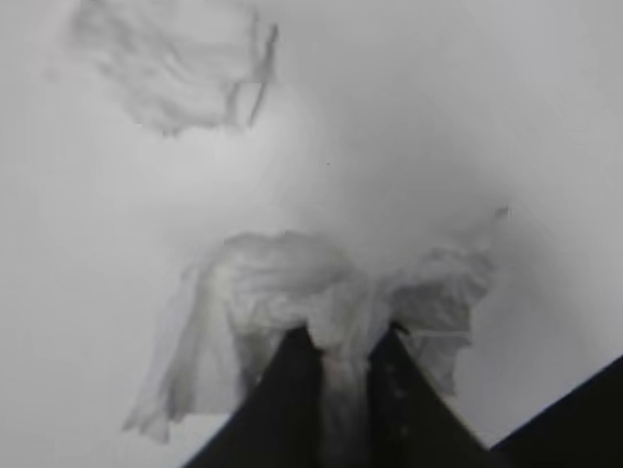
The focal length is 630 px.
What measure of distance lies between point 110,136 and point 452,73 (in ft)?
0.401

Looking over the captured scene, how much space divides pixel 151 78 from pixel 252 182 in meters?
0.050

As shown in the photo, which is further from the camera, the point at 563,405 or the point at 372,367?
the point at 563,405

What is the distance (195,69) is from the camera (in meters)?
0.216

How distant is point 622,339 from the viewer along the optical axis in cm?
24.5

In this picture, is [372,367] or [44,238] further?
[44,238]

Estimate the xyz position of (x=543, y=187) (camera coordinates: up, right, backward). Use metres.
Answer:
(0.017, 0.086, -0.230)

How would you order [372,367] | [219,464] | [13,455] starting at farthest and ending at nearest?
1. [13,455]
2. [372,367]
3. [219,464]

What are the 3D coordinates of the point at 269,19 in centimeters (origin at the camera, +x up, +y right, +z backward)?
(7.3, -1.4, -21.3)

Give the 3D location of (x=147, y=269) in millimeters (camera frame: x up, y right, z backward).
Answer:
(-13, -60, -234)

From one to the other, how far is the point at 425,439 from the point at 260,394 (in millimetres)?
26

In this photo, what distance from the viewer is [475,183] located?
22.9cm

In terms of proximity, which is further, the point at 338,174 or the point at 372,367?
the point at 338,174

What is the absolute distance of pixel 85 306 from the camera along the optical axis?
0.236 m

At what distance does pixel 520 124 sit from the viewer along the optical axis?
0.735 ft

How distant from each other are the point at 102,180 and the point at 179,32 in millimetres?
59

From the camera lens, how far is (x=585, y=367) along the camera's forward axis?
24.8 cm

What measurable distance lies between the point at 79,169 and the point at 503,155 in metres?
0.152

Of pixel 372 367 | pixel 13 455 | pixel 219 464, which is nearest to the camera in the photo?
pixel 219 464

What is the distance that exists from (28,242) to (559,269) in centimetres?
19.6

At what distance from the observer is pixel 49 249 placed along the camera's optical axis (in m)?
0.231

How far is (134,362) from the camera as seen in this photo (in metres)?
0.241

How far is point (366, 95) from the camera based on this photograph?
0.220 metres
